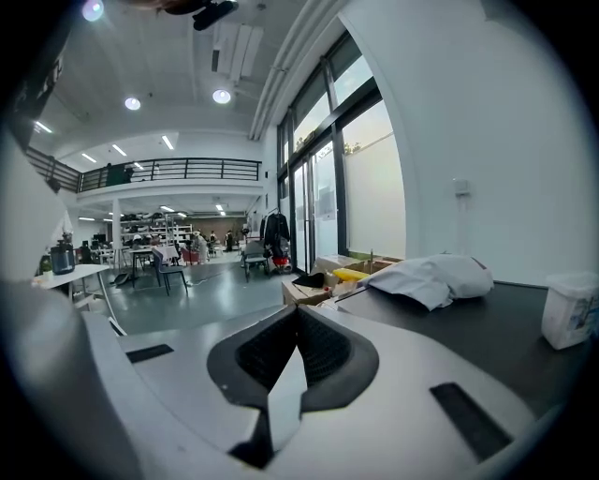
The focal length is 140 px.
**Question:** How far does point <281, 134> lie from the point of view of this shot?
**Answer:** 4070 mm

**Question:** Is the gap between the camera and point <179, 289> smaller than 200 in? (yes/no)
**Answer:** yes

